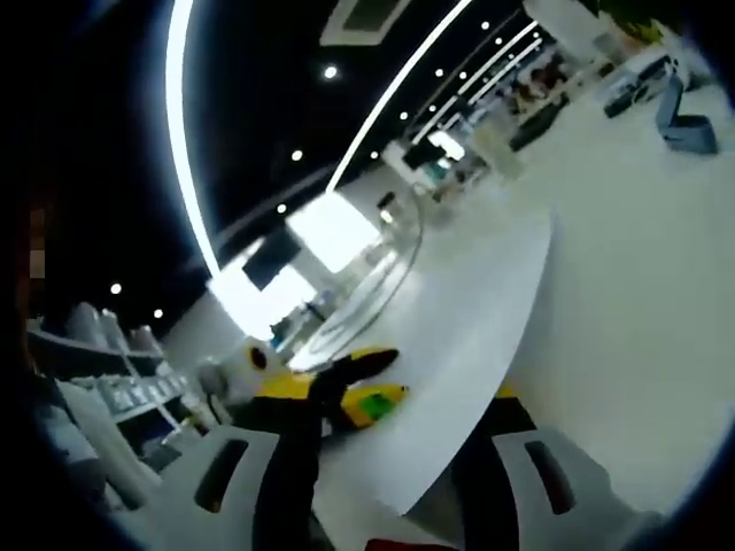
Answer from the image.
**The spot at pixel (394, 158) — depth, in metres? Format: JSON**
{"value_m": 5.97}

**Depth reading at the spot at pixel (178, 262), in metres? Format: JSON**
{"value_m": 2.99}

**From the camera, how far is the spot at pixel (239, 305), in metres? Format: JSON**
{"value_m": 3.98}

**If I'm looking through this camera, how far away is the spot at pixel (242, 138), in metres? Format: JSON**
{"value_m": 2.41}

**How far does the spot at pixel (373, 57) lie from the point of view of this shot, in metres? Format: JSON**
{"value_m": 2.60}

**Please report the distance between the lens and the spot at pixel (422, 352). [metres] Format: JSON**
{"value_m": 0.21}

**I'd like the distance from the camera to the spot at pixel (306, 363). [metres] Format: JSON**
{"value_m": 0.59}

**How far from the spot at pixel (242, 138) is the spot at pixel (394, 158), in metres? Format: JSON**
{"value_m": 4.29}

